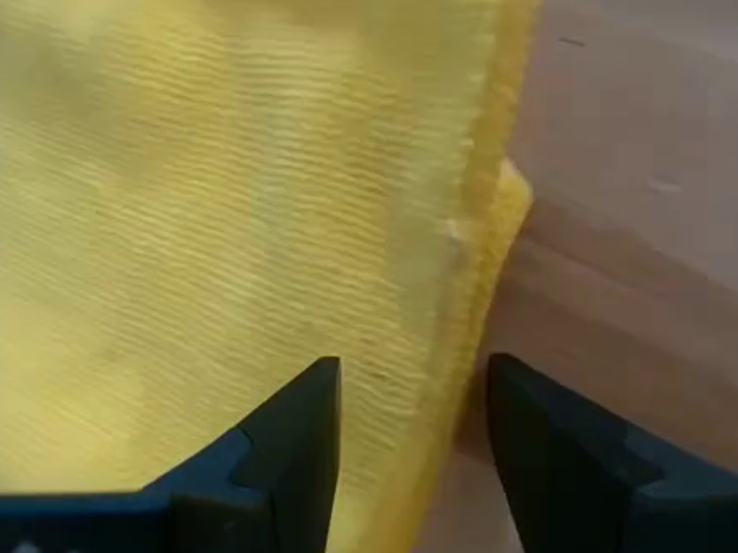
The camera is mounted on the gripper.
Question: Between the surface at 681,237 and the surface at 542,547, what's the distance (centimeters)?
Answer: About 6.0cm, straight-line.

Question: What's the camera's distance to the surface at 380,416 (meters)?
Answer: The surface at 380,416 sits about 0.111m away.

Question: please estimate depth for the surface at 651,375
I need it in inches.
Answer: Close to 3.9in.

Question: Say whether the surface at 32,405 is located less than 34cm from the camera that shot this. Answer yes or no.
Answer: yes

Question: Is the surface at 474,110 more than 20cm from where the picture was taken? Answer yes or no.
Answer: no

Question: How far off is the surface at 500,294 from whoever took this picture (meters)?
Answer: That's 0.109m.

